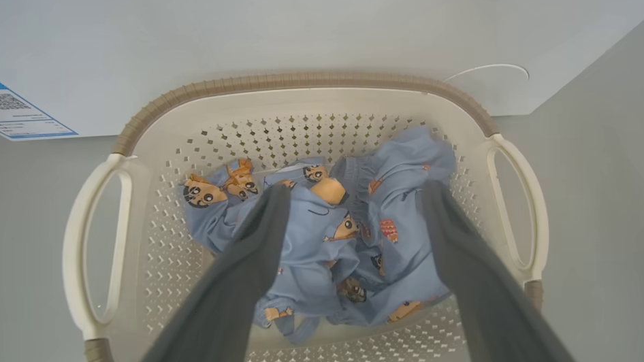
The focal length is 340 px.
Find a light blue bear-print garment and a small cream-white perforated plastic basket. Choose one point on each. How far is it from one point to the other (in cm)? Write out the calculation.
Light blue bear-print garment: at (382, 177), depth ≈ 27.0 cm
Small cream-white perforated plastic basket: at (273, 118), depth ≈ 29.6 cm
Gap in the image plane ≈ 10.7 cm
Depth gap = 29.6 - 27.0 = 2.6 cm
Total distance = sqrt(gap in the image plane^2 + depth gap^2) = sqrt(10.7^2 + 2.6^2) = 11.0 cm
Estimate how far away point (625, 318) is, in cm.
35.1
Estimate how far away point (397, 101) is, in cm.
29.4
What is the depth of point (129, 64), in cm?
23.8
